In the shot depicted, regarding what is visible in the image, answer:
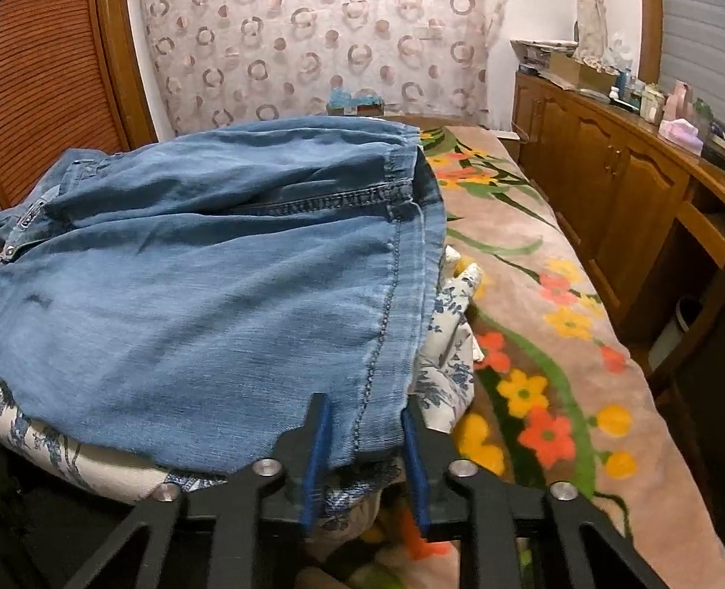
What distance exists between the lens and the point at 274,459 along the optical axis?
7.4cm

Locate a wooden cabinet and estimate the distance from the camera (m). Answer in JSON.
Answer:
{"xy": [623, 187], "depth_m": 0.898}

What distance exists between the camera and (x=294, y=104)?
1.833m

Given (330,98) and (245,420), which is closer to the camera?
(245,420)

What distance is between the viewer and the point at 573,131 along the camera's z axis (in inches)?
45.75

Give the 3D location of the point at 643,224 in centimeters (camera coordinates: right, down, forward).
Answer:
(89.8, -24.7, 81.7)

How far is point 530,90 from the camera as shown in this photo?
1.475 m

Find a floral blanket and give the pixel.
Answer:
(546,383)

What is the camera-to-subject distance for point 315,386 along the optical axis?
0.398 ft

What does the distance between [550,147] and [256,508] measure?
1.808 meters

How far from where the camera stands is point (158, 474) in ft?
0.333

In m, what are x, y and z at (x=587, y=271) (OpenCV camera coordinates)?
(0.927, -0.115, 1.204)

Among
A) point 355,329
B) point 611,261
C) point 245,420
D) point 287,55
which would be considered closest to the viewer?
point 245,420

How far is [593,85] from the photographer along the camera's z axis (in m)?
1.018

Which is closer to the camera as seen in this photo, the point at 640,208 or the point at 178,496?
the point at 178,496

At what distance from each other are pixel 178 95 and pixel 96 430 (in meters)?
2.424

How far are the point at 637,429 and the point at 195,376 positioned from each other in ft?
1.183

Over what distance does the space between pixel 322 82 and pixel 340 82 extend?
4.00 inches

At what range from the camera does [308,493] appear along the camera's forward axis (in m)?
0.067
